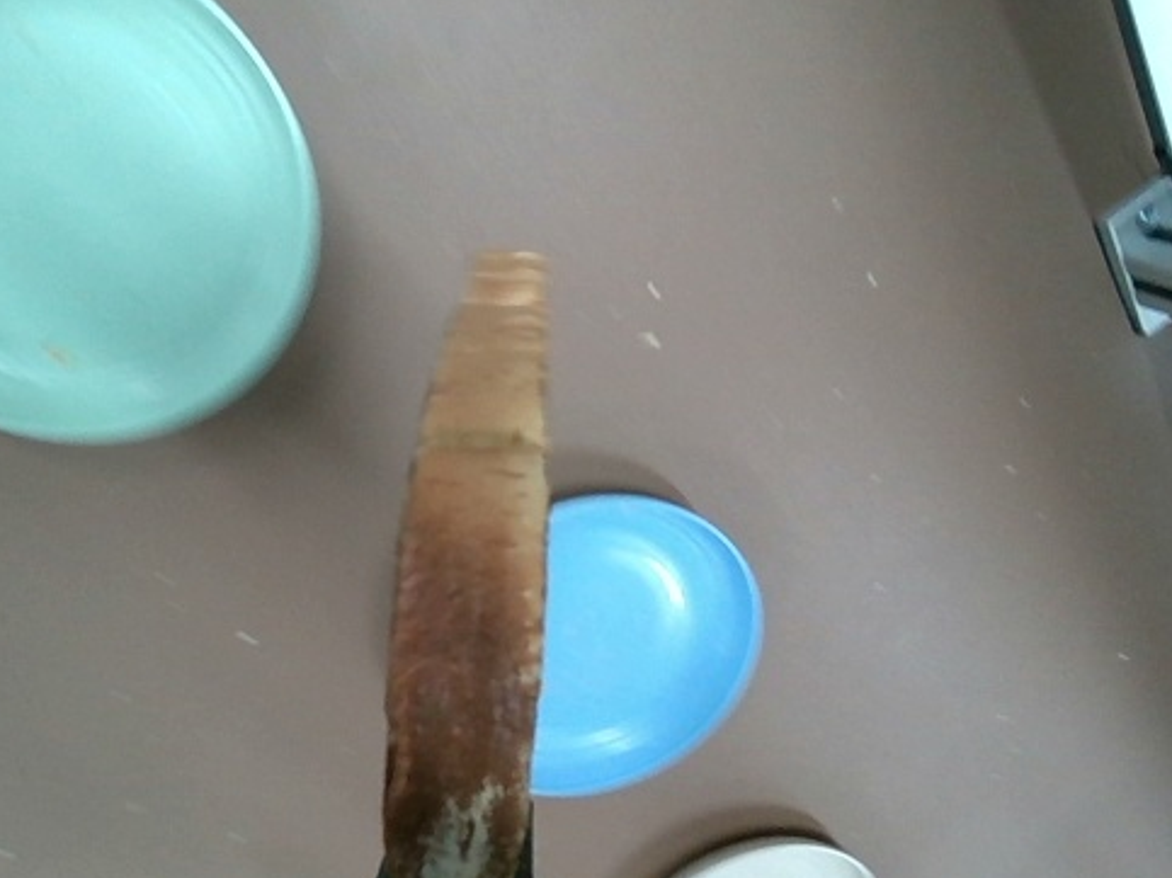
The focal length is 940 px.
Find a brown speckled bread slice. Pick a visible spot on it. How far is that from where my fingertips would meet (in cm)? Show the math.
Where the fingertips would meet: at (463, 851), depth ≈ 16.4 cm
Brown speckled bread slice: at (467, 702), depth ≈ 11.0 cm
Forward = object depth - fingertip depth = 11.0 - 16.4 = -5.4 cm
Right of the fingertips ≈ 0.4 cm
Down from the fingertips ≈ -3.8 cm
Straight-line distance = √(forward² + right² + down²) = √((-5.4)² + 0.4² + (-3.8)²) = 6.6 cm
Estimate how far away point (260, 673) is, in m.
0.512
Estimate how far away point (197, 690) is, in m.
0.508
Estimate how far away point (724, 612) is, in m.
0.543
